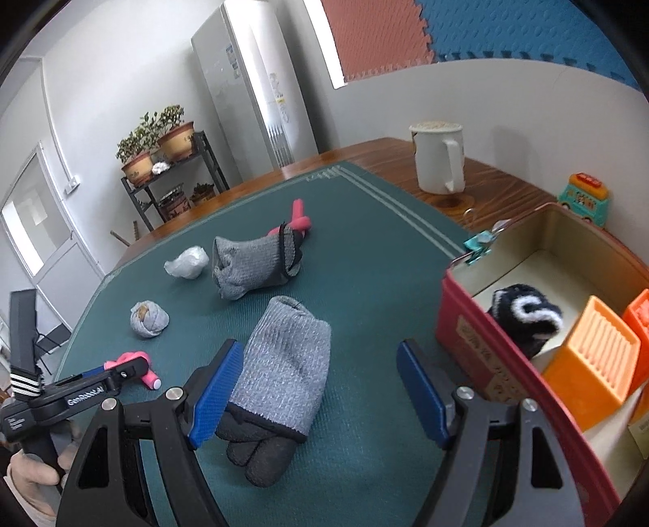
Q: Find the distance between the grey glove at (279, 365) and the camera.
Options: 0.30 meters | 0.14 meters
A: 0.14 meters
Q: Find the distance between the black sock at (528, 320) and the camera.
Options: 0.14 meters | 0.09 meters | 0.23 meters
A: 0.09 meters
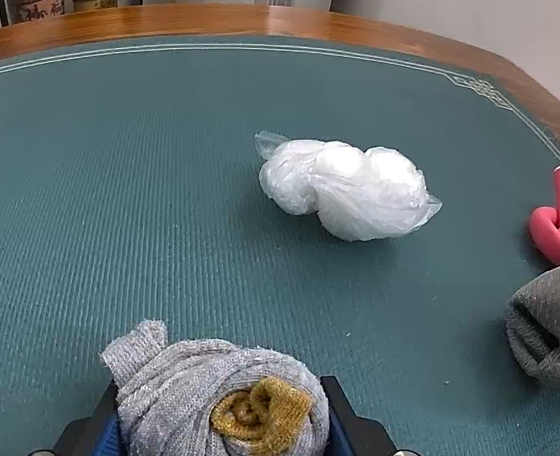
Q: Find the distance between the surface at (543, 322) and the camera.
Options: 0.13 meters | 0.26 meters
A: 0.13 meters
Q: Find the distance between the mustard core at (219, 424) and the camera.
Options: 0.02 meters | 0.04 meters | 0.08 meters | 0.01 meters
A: 0.08 meters
